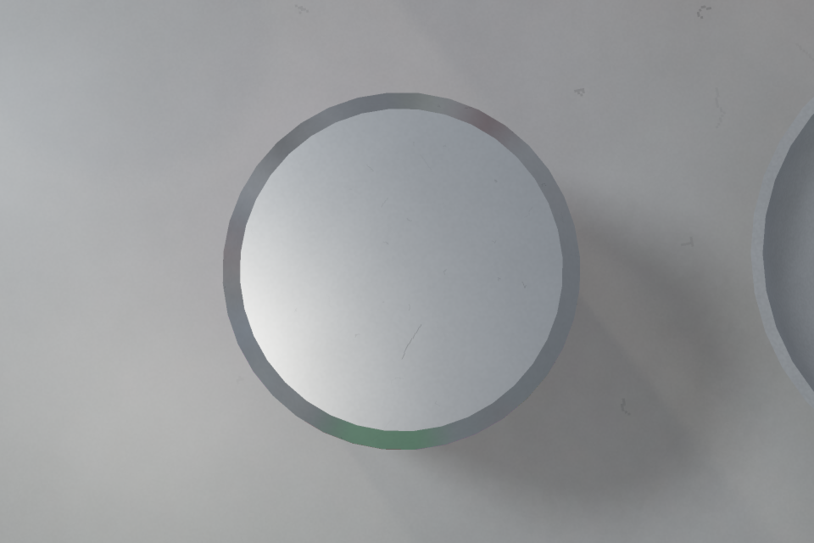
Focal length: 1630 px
Judging by eye, the point at (422, 235) is 332 mm from the camera.
Judging by eye, the can seen at (401, 271) is 332 mm from the camera.
Judging by eye, the point at (263, 189) is 333 mm from the camera.
Judging by eye, the point at (321, 38) is 445 mm from the camera.
Judging by eye, the point at (690, 540) is 439 mm from the camera.
Judging by eye, the point at (459, 354) is 331 mm from the camera.
The camera sees the point at (515, 323) at a depth of 331 mm.
